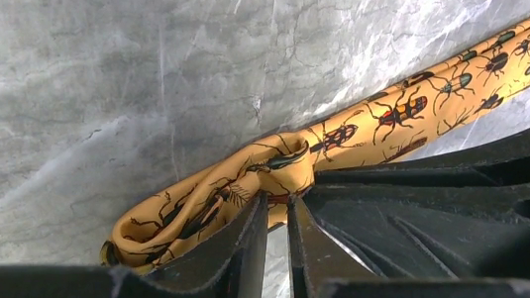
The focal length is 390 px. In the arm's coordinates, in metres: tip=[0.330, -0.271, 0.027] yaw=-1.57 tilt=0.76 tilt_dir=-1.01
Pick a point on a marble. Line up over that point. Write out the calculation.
Marble: pixel (147, 44)
Where the gripper would land: (276, 203)
Gap right in the picture ≈ -0.035 m
Gap up in the picture ≈ 0.063 m
Picture right, in the arm's axes = (cos(yaw), sin(yaw)) = (cos(-1.57), sin(-1.57)) = (0.001, -1.000)
Picture up, in the arm's axes = (-sin(yaw), cos(yaw)) = (1.000, 0.001)
Move = gap right × picture right + gap up × picture up = -0.035 × (0.001, -1.000) + 0.063 × (1.000, 0.001) = (0.063, 0.035) m
Target = tip + move = (0.330, -0.271) + (0.063, 0.035) = (0.393, -0.236) m
Distance to move = √(0.063² + 0.035²) = 0.072 m
Lined up already (within 0.02 m)? 0.072 ≥ 0.02, so no
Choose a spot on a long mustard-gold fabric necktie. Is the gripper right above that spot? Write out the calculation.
Long mustard-gold fabric necktie: pixel (402, 118)
Where the gripper would land: (276, 203)
Gap right in the picture ≈ 0.073 m
Gap up in the picture ≈ 0.017 m
Picture right, in the arm's axes = (cos(yaw), sin(yaw)) = (cos(-1.57), sin(-1.57)) = (0.001, -1.000)
Picture up, in the arm's axes = (-sin(yaw), cos(yaw)) = (1.000, 0.001)
Move = gap right × picture right + gap up × picture up = 0.073 × (0.001, -1.000) + 0.017 × (1.000, 0.001) = (0.017, -0.073) m
Target = tip + move = (0.330, -0.271) + (0.017, -0.073) = (0.347, -0.344) m
Distance to move = √(0.017² + (-0.073)²) = 0.075 m
Lined up (within 0.02 m)? 0.075 ≥ 0.02, so no
